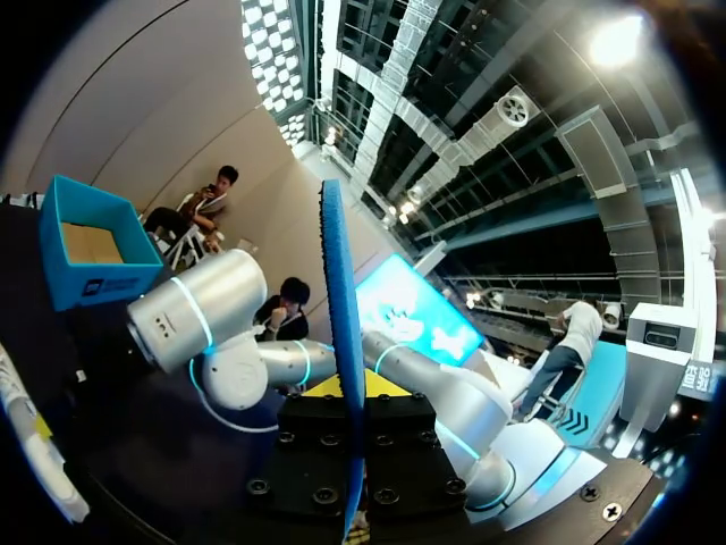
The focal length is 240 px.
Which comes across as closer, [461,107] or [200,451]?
[200,451]

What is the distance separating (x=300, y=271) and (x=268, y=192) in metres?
0.931

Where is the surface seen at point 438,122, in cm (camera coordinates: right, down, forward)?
(142.4, -286.8, 357.5)

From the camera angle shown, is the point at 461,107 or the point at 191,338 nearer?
the point at 191,338

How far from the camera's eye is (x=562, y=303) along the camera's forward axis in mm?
4733

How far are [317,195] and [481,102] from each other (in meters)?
3.239

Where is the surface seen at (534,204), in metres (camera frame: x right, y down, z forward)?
(3.551, -1.494, 3.797)

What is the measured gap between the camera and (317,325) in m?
2.165

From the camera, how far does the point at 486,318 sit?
7.934 m

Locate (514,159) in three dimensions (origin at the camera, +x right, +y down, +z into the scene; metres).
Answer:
(2.856, -2.207, 3.398)

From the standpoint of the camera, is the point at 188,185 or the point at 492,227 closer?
the point at 188,185

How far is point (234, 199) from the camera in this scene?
2236 mm

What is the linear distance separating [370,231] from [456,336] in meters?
1.288

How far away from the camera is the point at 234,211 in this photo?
220.2 cm

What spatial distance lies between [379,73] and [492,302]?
7.388 m

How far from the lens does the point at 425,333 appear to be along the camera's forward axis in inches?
69.03

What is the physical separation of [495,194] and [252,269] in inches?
220.90

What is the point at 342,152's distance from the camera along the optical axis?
7.044 meters

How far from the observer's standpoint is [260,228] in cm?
222.0

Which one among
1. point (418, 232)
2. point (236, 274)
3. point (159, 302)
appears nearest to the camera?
point (159, 302)

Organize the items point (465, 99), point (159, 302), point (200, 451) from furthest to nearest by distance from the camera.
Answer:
1. point (465, 99)
2. point (200, 451)
3. point (159, 302)

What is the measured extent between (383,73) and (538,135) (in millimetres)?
2879

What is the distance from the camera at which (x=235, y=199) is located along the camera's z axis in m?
2.241
